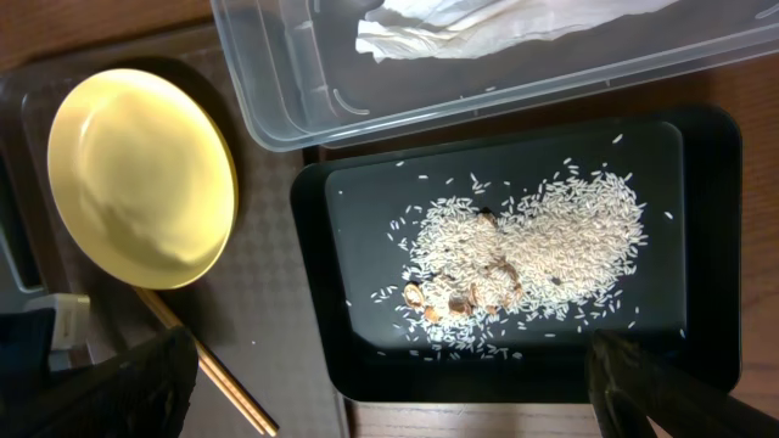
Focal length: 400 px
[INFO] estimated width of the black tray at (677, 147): 19 cm
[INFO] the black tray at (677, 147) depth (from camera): 25 cm
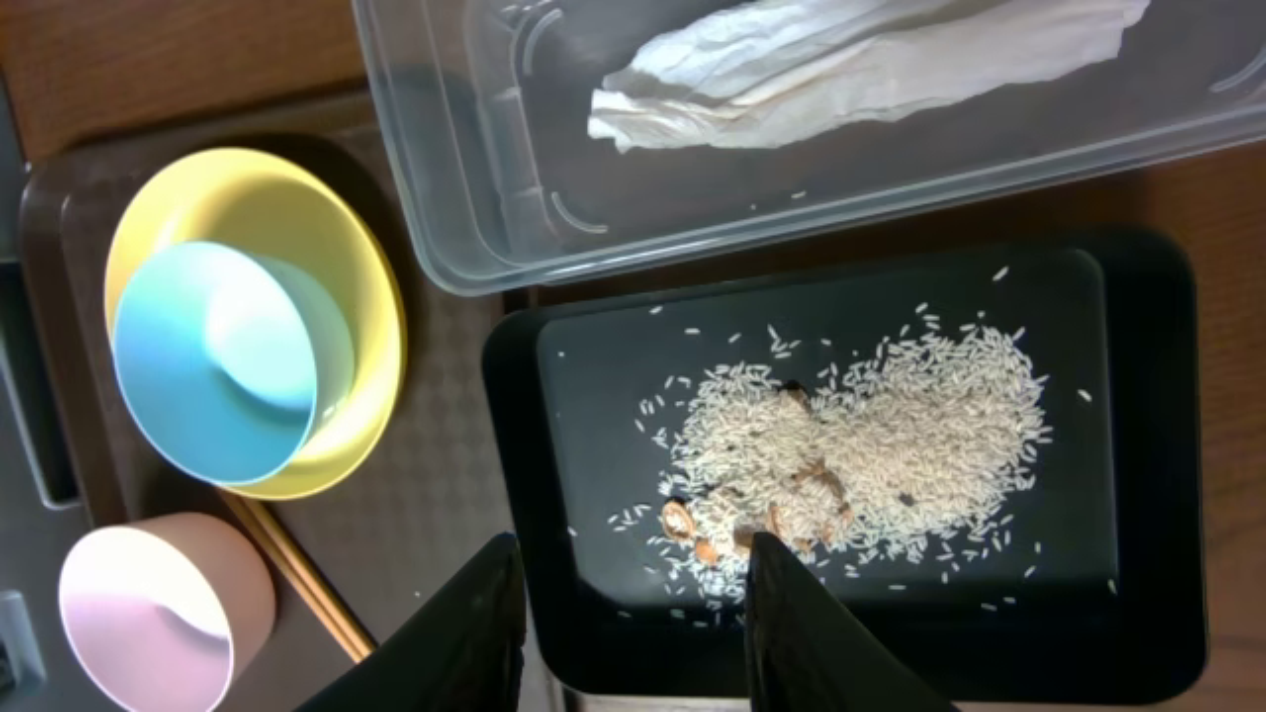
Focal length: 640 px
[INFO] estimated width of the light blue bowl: 12 cm
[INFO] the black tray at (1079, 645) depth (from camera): 28 cm
